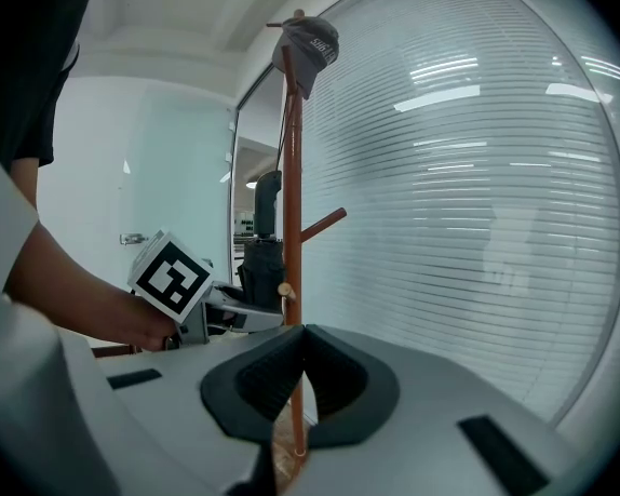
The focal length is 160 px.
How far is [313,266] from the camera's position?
58.4cm

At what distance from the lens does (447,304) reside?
288 millimetres

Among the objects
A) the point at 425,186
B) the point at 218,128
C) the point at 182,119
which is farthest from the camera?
the point at 218,128

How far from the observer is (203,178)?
1.149m

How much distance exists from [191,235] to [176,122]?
0.970 meters

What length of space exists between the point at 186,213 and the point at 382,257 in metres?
1.376

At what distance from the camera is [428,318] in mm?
319

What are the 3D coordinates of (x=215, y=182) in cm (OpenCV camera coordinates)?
(-81.3, -57.2, 122.7)

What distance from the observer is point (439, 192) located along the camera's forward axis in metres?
0.294

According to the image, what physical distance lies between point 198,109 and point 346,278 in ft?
5.854

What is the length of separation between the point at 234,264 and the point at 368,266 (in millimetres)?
1309

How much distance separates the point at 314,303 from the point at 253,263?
43.1 centimetres

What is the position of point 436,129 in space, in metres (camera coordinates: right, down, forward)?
(0.292, -0.269, 0.269)

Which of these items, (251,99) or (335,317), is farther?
(251,99)

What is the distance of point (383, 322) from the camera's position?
401mm

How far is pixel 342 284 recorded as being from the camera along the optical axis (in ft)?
1.642

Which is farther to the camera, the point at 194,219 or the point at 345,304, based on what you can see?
the point at 194,219

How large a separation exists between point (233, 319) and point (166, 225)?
1.305 meters

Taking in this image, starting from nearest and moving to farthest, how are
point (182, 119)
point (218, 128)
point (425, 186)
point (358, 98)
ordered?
point (425, 186)
point (358, 98)
point (182, 119)
point (218, 128)

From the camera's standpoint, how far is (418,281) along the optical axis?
1.113ft

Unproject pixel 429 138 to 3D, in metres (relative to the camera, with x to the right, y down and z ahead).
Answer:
(0.277, -0.250, 0.287)

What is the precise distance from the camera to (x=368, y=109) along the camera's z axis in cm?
38.5
